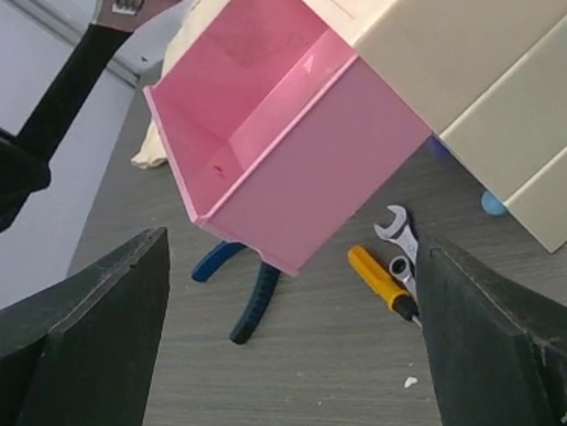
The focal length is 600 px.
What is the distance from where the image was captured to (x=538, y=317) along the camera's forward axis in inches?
3.53

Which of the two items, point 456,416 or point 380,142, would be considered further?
point 380,142

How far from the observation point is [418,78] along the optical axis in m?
0.276

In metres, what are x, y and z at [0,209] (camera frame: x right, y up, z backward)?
(-0.144, 0.002, -0.308)

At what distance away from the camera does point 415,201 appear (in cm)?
50.6

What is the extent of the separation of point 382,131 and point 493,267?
192mm

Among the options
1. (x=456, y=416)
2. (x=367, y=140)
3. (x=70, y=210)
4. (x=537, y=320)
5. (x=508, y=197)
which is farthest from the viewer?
(x=70, y=210)

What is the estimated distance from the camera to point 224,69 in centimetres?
40.1

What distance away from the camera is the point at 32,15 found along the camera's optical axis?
94.2 cm

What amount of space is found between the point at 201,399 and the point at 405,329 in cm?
22.3

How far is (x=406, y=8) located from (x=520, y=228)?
0.779ft

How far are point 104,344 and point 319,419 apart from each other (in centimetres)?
40.2

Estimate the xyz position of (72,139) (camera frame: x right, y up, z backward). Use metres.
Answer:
(-0.342, 0.120, -0.970)

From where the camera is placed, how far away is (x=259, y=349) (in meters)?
0.555

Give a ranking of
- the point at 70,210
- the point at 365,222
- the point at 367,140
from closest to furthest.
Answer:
the point at 367,140, the point at 365,222, the point at 70,210

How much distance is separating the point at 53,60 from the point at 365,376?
2.513 feet

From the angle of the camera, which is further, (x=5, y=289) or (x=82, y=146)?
(x=82, y=146)

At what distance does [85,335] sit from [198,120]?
0.331m

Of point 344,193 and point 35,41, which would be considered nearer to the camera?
point 344,193

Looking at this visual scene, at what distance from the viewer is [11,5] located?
3.036 feet

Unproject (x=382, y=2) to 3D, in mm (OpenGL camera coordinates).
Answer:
(43, 92, -253)

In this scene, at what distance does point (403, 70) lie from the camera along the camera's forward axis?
0.270 m

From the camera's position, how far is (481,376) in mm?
99
